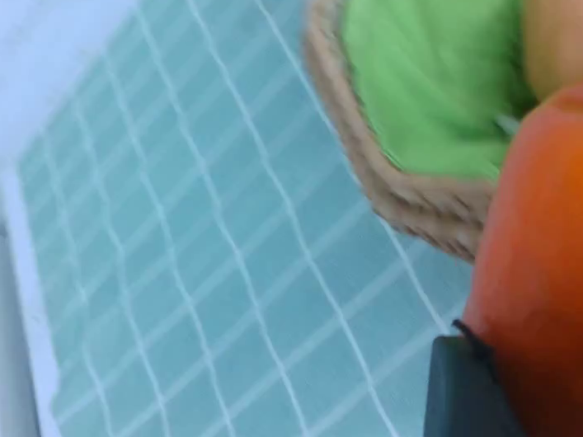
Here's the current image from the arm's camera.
> How far does the spot at pixel (211, 63) lie from the point of view of this shot? Roughly is fine.
0.51m.
> How big is the depth gap between the spot at pixel (228, 11) and the spot at pixel (438, 352)? Roughly is fine.
0.40m.
> Which has the larger distance to the camera, the spot at pixel (248, 220) or the spot at pixel (345, 123)?
The spot at pixel (248, 220).
